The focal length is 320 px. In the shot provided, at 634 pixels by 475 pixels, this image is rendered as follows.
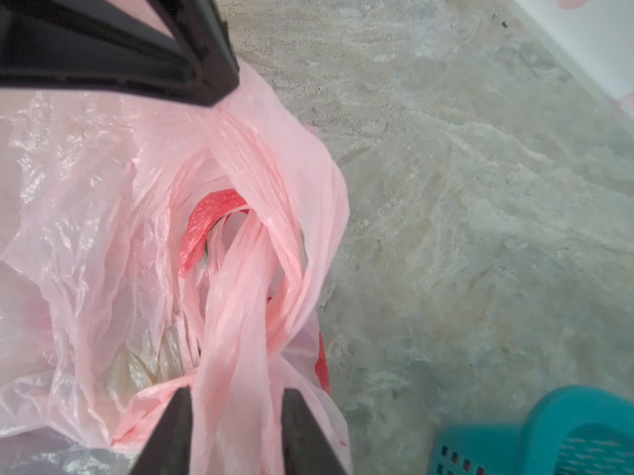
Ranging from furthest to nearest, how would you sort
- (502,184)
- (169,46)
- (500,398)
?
(502,184) → (500,398) → (169,46)

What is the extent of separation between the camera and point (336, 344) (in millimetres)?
252

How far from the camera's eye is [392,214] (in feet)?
0.950

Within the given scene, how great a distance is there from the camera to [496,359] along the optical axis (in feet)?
0.940

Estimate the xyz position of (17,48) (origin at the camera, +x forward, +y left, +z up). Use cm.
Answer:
(6.2, 7.2, 4.3)

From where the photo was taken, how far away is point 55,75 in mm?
68

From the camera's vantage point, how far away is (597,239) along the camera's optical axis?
0.340m

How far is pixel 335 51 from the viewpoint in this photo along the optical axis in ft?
1.019

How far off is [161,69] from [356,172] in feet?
0.708

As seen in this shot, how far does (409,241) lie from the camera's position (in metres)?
0.288

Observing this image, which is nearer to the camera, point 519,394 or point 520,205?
point 519,394

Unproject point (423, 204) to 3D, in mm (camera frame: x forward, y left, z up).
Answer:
(300, -86, 27)

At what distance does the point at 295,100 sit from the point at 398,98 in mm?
98

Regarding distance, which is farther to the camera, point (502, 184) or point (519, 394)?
point (502, 184)

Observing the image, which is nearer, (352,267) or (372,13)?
(352,267)

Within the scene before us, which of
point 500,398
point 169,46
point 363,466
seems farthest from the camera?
point 500,398

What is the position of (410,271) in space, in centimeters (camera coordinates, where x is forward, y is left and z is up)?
(28.2, -7.0, -2.5)

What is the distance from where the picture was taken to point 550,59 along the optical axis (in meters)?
0.379

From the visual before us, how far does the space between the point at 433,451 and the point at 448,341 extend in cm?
7.2

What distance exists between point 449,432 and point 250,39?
33.3 cm

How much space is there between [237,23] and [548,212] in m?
0.323

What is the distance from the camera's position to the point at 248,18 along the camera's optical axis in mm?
292

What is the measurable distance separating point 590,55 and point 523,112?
0.320 ft
